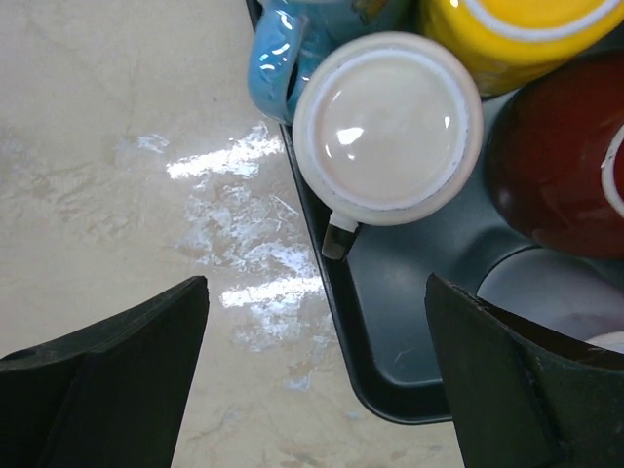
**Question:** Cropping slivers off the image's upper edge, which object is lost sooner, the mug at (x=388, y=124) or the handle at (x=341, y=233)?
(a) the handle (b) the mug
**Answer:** b

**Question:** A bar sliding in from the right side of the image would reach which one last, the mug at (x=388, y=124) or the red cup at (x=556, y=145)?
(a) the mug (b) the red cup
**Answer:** a

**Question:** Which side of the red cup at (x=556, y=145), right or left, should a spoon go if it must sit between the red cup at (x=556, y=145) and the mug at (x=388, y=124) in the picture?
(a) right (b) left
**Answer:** b

